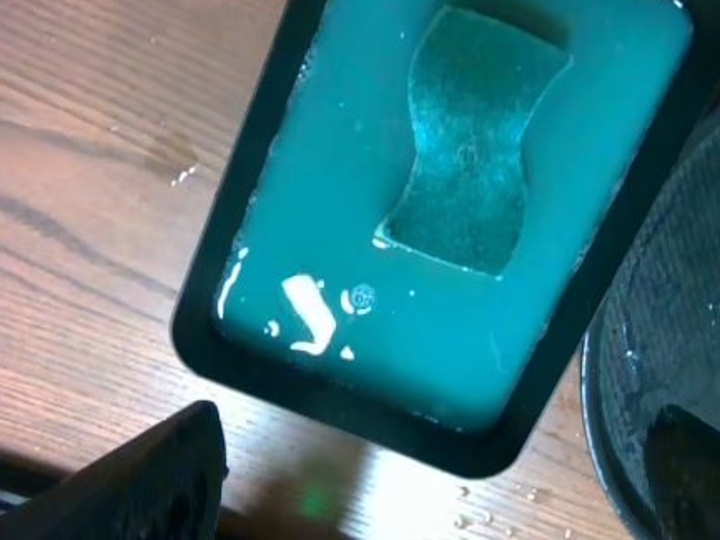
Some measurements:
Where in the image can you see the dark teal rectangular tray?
(285, 210)
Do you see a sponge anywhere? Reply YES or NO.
YES.
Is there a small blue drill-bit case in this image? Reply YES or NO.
NO.
